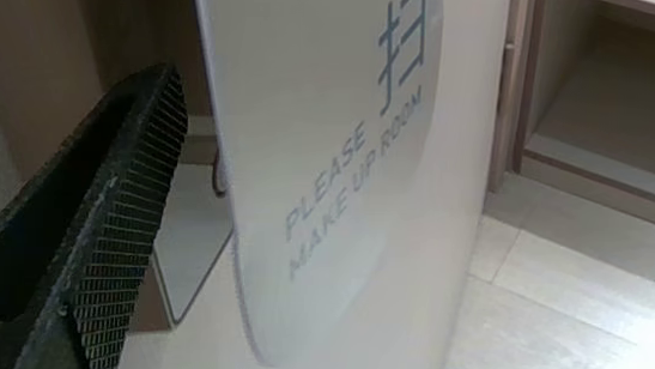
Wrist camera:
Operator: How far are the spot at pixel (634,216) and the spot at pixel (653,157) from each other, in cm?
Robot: Just about 10.2 centimeters.
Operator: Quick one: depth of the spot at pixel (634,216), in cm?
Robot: 121.5 centimeters from the camera.
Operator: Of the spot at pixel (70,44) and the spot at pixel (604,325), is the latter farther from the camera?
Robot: yep
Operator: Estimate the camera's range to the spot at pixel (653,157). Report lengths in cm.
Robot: Around 122.2 centimeters.
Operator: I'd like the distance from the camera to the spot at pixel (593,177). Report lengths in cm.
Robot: The spot at pixel (593,177) sits about 121.1 centimeters away.
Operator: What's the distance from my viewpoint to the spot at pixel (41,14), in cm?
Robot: The spot at pixel (41,14) sits about 12.0 centimeters away.
